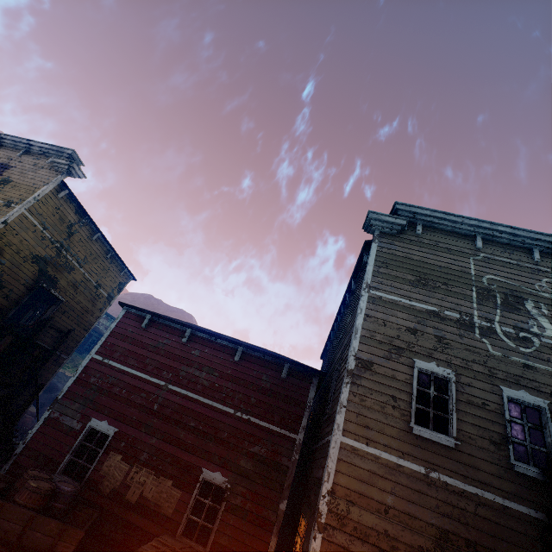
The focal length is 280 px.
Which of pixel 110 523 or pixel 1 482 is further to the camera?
pixel 110 523

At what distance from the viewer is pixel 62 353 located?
15.6 meters

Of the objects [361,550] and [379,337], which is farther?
[379,337]

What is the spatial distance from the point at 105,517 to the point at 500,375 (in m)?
10.9

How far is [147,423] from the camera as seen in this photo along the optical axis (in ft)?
28.7

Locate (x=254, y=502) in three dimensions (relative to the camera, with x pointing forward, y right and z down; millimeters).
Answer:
(7656, -610, 6281)

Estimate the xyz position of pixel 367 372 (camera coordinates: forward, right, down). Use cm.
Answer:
(683, 227, 238)

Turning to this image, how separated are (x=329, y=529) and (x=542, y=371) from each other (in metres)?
6.33

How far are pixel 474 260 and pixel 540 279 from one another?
6.01ft

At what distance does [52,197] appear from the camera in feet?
42.0

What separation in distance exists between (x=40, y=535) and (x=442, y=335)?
1018cm

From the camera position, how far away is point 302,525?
717 centimetres

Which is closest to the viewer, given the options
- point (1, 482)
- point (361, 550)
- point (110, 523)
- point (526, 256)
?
point (361, 550)

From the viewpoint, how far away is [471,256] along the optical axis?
8.93 m

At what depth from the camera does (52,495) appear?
248 inches

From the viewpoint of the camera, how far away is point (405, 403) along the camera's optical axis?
21.1 ft

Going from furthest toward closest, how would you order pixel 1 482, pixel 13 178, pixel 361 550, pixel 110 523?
1. pixel 13 178
2. pixel 110 523
3. pixel 1 482
4. pixel 361 550

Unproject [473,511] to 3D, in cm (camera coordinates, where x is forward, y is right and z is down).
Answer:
(530, 378, 453)

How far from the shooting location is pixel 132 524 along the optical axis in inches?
291

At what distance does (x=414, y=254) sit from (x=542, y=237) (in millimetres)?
4178

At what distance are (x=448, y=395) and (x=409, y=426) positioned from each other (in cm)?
133

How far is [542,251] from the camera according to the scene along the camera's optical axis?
9000 millimetres

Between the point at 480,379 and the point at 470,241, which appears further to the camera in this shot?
the point at 470,241
